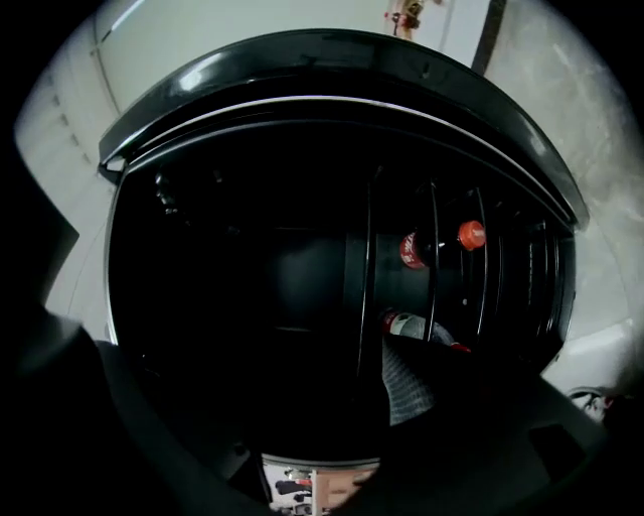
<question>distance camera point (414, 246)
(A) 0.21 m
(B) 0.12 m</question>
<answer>(A) 0.21 m</answer>
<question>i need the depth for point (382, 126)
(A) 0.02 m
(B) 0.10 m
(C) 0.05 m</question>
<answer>(B) 0.10 m</answer>
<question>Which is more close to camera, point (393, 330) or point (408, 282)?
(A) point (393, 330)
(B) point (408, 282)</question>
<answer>(A) point (393, 330)</answer>
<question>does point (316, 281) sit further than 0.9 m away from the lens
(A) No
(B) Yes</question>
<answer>(A) No</answer>
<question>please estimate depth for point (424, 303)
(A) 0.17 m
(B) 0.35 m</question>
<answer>(B) 0.35 m</answer>
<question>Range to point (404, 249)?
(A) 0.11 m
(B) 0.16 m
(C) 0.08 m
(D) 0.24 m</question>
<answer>(D) 0.24 m</answer>
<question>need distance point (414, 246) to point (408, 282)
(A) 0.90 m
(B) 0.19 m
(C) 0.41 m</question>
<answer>(B) 0.19 m</answer>
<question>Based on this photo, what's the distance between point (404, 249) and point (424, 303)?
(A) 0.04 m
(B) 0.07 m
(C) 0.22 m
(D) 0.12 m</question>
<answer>(C) 0.22 m</answer>
